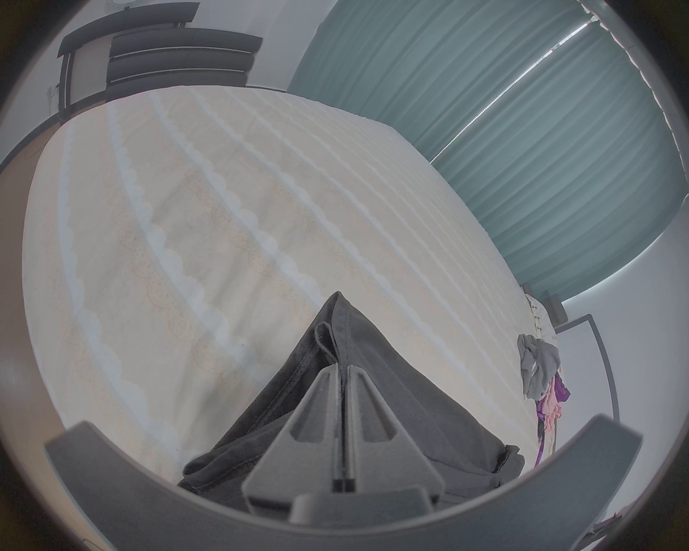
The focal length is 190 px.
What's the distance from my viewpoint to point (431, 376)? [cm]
19.0 centimetres

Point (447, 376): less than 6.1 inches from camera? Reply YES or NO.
NO

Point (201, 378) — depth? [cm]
9.0 centimetres

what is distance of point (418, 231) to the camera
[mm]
339 millimetres

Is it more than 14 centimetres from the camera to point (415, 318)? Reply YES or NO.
YES

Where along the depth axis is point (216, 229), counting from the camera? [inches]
5.4 inches

